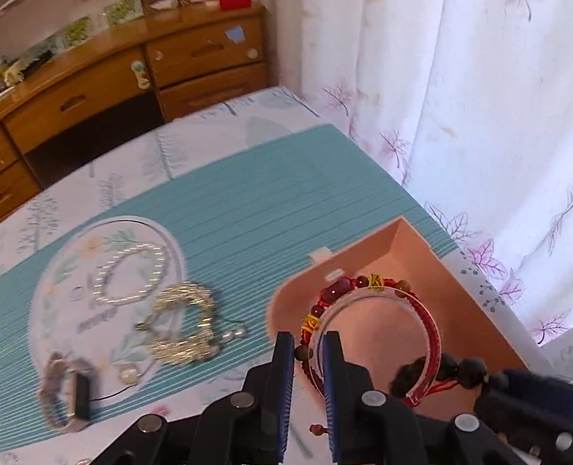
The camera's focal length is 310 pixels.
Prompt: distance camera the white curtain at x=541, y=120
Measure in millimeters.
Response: 220 millimeters

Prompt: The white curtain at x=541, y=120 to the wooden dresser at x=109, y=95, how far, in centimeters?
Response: 96.3 centimeters

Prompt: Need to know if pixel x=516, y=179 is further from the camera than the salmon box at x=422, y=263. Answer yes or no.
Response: yes

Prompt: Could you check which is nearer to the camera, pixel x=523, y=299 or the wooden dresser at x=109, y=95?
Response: pixel x=523, y=299

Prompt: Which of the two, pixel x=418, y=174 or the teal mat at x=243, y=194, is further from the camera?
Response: pixel x=418, y=174

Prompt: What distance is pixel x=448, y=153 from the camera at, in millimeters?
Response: 339 millimeters

